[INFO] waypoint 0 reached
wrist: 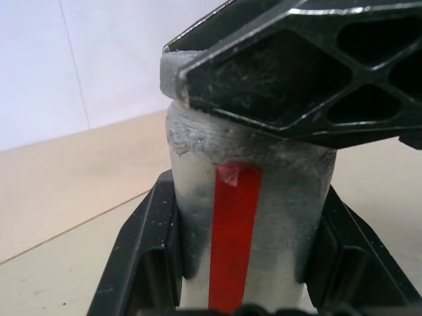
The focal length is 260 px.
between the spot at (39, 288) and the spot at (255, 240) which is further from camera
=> spot at (39, 288)
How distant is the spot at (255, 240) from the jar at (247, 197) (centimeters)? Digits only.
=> 1.2
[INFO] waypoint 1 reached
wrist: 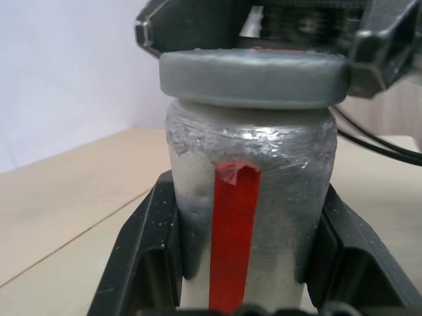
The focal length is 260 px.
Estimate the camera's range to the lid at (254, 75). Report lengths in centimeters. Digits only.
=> 5.2
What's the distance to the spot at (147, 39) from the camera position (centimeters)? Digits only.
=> 6.6
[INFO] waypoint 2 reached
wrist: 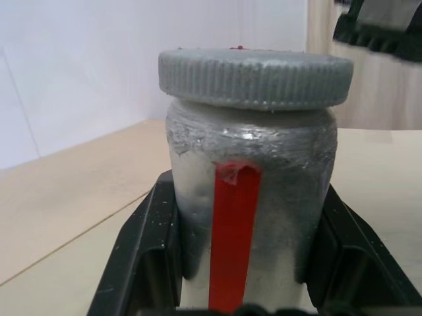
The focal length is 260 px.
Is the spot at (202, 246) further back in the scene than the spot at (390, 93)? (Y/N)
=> N
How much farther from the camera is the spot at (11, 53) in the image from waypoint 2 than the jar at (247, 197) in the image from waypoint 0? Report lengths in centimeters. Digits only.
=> 48.6
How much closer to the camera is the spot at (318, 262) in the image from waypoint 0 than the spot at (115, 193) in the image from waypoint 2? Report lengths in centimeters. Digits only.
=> 31.6
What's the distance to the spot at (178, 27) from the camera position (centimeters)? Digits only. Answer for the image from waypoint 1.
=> 7.3
